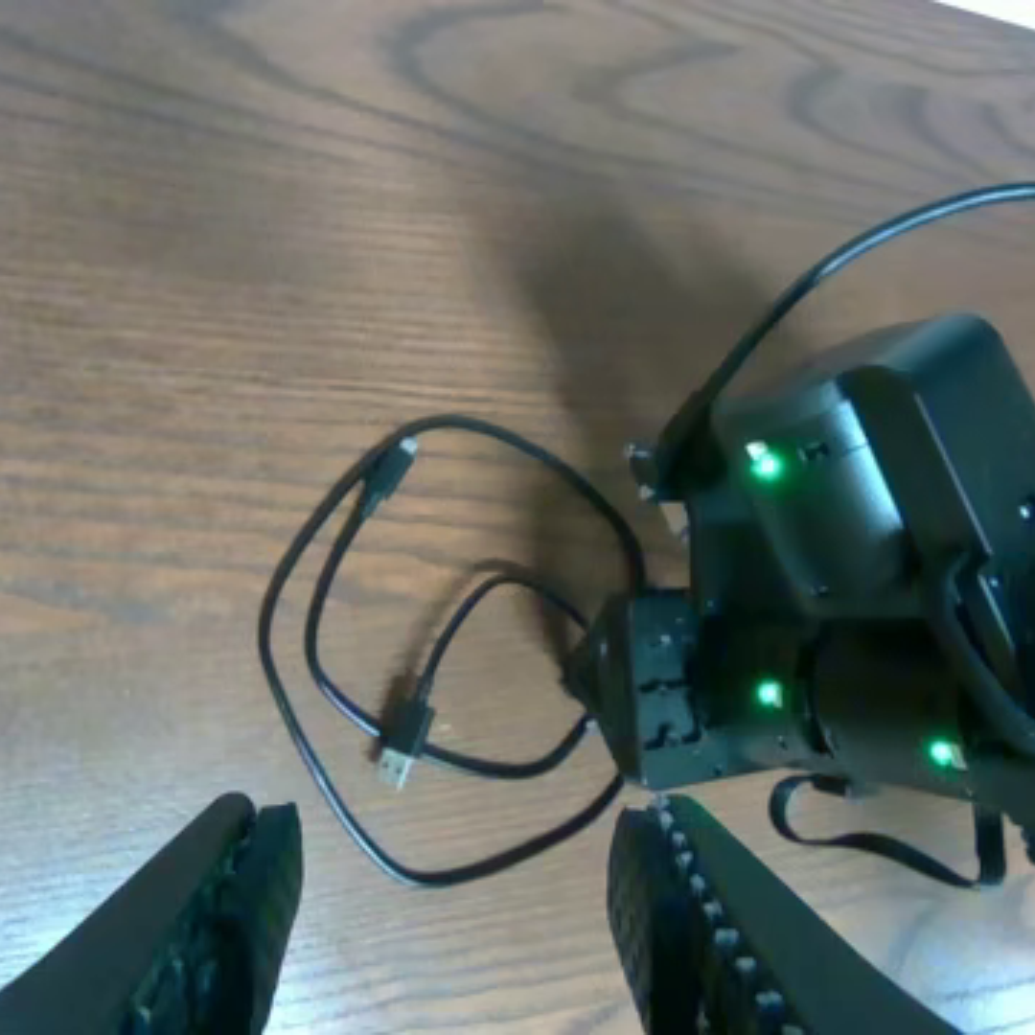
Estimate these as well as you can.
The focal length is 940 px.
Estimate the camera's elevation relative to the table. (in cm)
36.3 cm
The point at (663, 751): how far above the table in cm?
10.2 cm
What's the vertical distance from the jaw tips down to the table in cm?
27.3 cm
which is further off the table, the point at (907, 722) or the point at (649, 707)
the point at (907, 722)
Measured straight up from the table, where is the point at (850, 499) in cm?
20.1 cm
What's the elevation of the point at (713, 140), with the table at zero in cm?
0.0 cm
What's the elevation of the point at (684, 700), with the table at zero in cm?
10.2 cm
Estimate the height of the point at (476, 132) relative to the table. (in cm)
0.0 cm
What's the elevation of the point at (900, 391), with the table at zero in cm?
22.2 cm
